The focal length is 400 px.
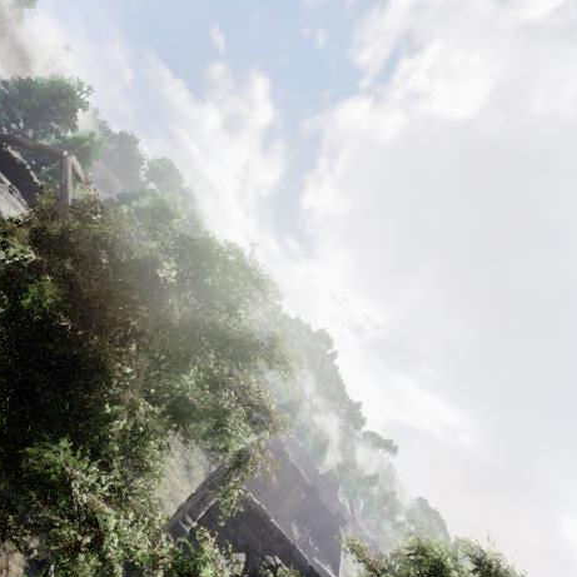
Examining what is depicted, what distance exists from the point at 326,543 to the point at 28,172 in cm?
5219

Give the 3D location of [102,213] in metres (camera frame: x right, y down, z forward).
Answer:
(-4.48, -1.82, 9.46)

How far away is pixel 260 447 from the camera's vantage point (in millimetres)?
7609

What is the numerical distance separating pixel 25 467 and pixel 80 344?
1.97 meters

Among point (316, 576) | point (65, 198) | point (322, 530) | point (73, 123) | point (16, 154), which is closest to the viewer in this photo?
point (316, 576)

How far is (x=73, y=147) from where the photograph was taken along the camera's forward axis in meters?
27.9

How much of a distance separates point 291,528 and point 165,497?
27.5 meters

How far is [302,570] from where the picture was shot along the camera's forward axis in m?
16.4

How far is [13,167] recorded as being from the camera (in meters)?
21.1

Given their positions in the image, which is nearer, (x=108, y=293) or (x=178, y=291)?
(x=178, y=291)

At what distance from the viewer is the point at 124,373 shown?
21.5ft

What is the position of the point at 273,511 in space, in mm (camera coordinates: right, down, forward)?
(-1753, 23709, 44178)

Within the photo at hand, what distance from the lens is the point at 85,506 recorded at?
18.5 feet

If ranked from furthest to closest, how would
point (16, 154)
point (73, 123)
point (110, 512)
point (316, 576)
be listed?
point (16, 154), point (73, 123), point (316, 576), point (110, 512)

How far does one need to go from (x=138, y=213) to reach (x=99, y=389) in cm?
3558

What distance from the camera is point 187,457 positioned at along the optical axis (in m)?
31.8

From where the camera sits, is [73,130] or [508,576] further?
[73,130]

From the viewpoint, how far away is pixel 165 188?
1588 inches

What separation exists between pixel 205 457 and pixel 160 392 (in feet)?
114

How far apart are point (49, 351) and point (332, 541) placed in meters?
54.5

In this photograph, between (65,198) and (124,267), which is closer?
(124,267)

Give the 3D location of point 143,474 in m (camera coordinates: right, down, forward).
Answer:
(-3.32, 4.19, 9.29)

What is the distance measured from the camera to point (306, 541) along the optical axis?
44.9 metres
